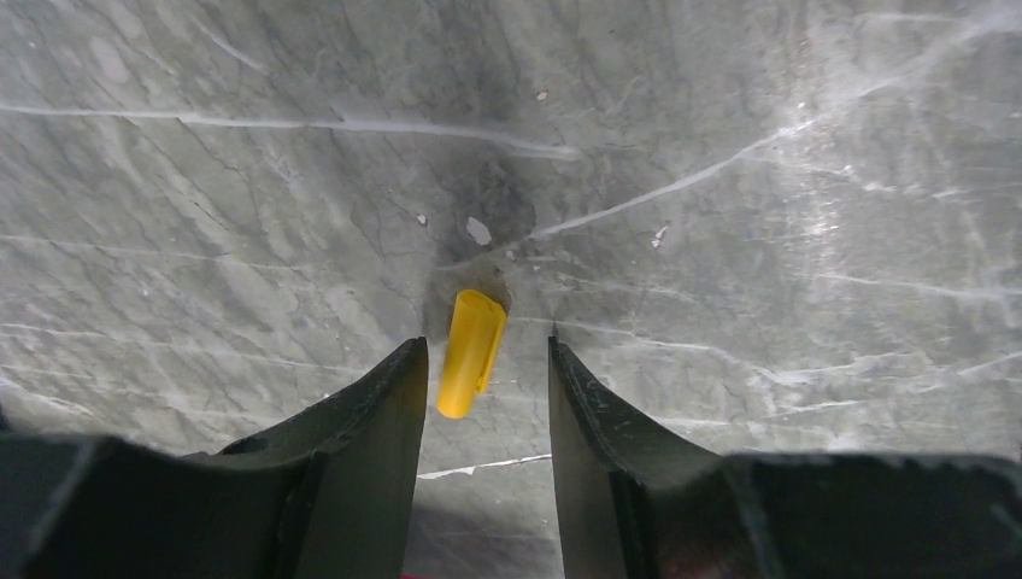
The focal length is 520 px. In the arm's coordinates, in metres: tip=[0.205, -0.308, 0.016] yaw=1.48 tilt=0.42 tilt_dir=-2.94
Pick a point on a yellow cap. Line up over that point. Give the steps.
Yellow cap: at (470, 354)
Where the gripper would land: (488, 353)
Error right in the picture ≈ -0.005 m
Error up in the picture ≈ 0.000 m
Picture right, in the arm's axes = (cos(yaw), sin(yaw)) = (cos(1.48), sin(1.48)) = (0.091, 0.996)
Picture up, in the arm's axes = (-sin(yaw), cos(yaw)) = (-0.996, 0.091)
Move = error right · picture right + error up · picture up = -0.005 · (0.091, 0.996) + 0.000 · (-0.996, 0.091) = (0.000, -0.005) m
Target = tip + move = (0.205, -0.308) + (0.000, -0.005) = (0.205, -0.313) m
Distance to move = √(0.000² + (-0.005)²) = 0.005 m
Lined up before the move (within 0.02 m)? 0.005 < 0.02, so yes
